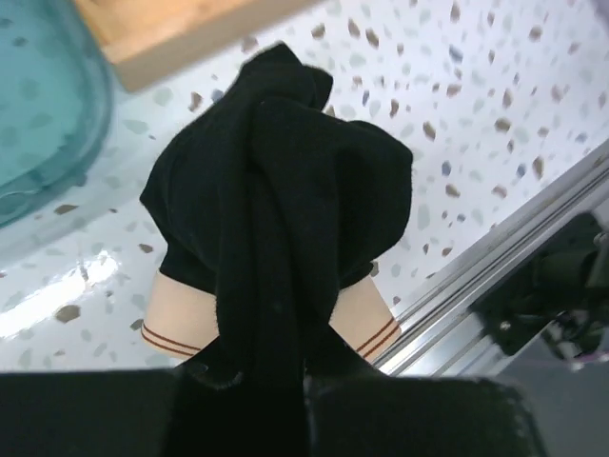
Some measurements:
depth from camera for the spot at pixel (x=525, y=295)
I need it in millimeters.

404 millimeters

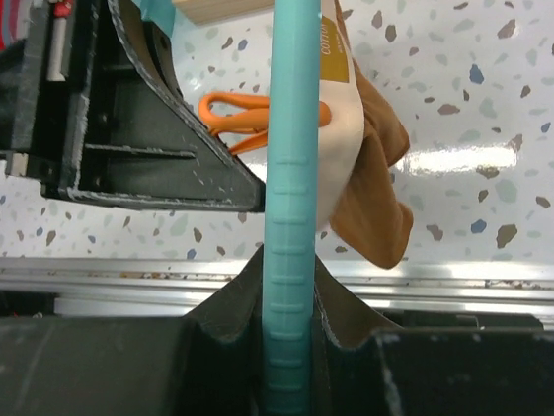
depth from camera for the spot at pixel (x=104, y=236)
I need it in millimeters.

549 millimeters

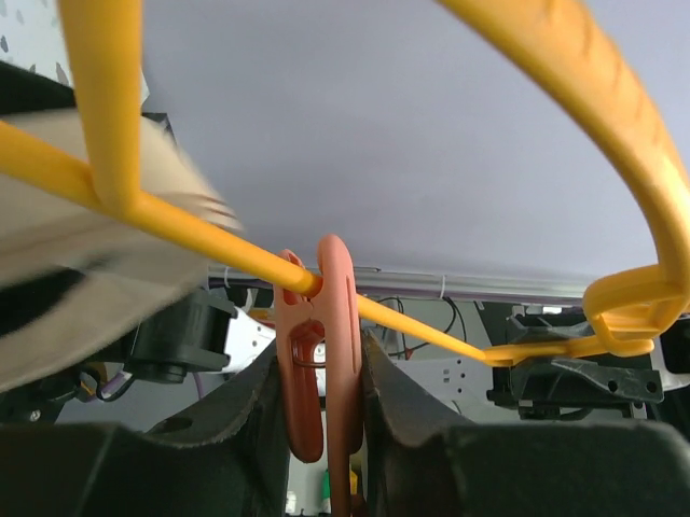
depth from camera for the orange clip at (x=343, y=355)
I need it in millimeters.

107 millimeters

